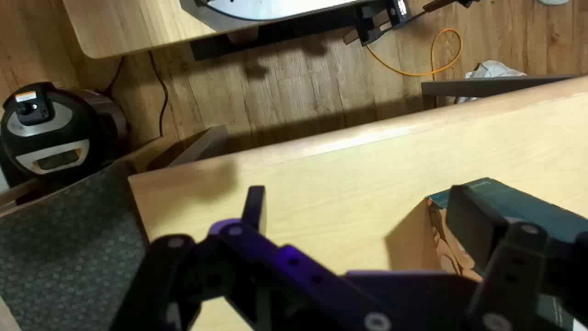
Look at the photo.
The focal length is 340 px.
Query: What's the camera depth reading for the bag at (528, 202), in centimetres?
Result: The camera sees the bag at (528, 202) at a depth of 43.7 centimetres.
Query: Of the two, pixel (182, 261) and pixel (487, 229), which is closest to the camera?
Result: The nearer to the camera, of pixel (182, 261) and pixel (487, 229), is pixel (182, 261).
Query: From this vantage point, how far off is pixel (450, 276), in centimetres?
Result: From the viewpoint of this photo, pixel (450, 276) is 9.8 centimetres away.
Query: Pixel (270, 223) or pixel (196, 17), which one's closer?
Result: Weighing pixel (196, 17) against pixel (270, 223) for camera distance, the nearer is pixel (196, 17).
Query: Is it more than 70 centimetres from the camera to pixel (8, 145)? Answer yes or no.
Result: yes
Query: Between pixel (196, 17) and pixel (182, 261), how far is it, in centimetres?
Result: The Euclidean distance from pixel (182, 261) to pixel (196, 17) measures 40.1 centimetres.
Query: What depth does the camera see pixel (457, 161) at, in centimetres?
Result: Pixel (457, 161) sits 53.9 centimetres from the camera.
